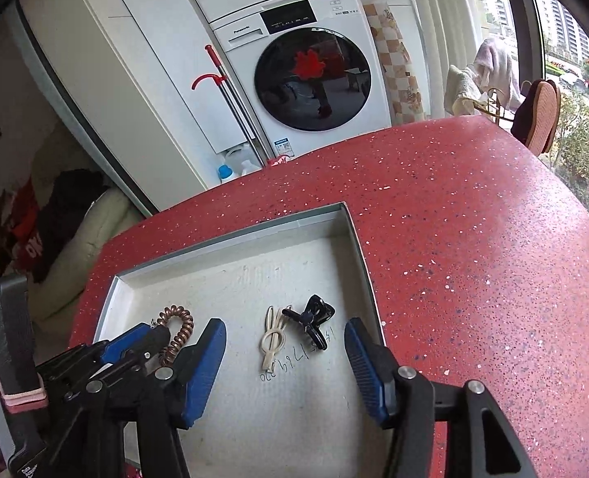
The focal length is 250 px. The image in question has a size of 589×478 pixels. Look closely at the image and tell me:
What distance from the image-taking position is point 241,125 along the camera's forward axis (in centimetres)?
86.8

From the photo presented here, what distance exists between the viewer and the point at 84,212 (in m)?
0.854

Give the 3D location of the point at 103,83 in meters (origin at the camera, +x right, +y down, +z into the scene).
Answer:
(-0.632, -0.554, 0.543)

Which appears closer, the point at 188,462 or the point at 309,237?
the point at 188,462

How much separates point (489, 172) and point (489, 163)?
19mm

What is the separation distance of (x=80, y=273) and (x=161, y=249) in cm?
71.8

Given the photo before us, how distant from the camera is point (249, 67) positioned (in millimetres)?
841

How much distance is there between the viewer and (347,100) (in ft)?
3.233

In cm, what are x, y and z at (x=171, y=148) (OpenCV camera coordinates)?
(-44.0, -33.7, 79.3)

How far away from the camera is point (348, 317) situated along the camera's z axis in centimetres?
17.3

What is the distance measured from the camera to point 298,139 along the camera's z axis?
3.678ft

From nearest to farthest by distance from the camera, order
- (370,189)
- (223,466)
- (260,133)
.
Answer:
(223,466) → (370,189) → (260,133)

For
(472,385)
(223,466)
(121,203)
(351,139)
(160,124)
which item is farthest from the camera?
(121,203)

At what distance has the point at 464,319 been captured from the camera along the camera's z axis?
14.4 centimetres

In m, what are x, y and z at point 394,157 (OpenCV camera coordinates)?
(0.123, -0.102, 0.283)

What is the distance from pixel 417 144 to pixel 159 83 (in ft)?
3.141

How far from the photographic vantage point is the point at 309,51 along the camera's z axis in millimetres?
811

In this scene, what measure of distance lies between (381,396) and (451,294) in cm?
13.0

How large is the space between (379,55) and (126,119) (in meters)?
1.067

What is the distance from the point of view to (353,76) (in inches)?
35.42

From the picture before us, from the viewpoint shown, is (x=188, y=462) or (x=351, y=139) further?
(x=351, y=139)

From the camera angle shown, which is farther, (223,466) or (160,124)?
(160,124)

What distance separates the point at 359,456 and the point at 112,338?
0.285m
